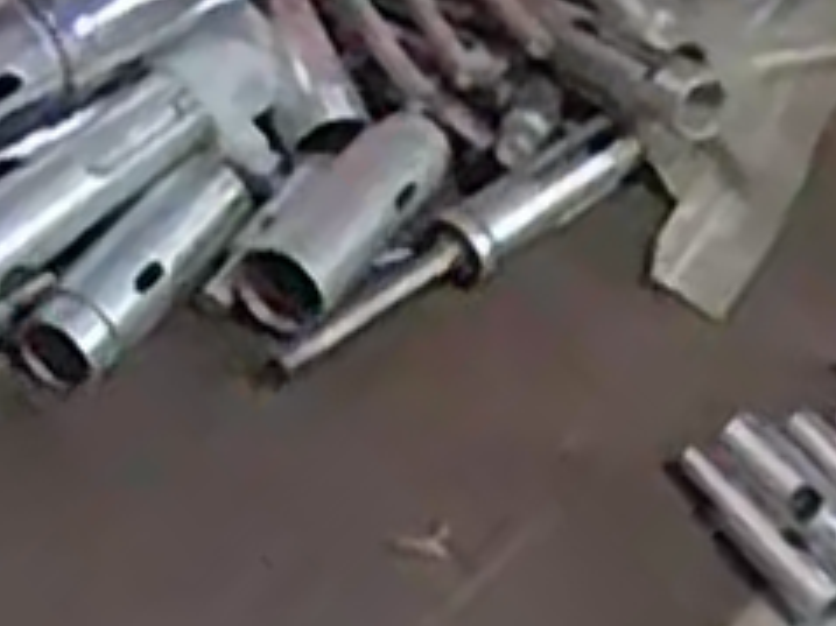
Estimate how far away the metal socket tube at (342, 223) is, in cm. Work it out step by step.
Edge pixels: (428, 117), (252, 319)
Real span ~ 6.5 cm
Span in pixels = sqrt((428 - 252)**2 + (319 - 117)**2) = 268 px
Focal length ~ 2220 px
Depth = focal length * real span / span in pixels = 2220 * 6.5 / 268 = 53.8 cm
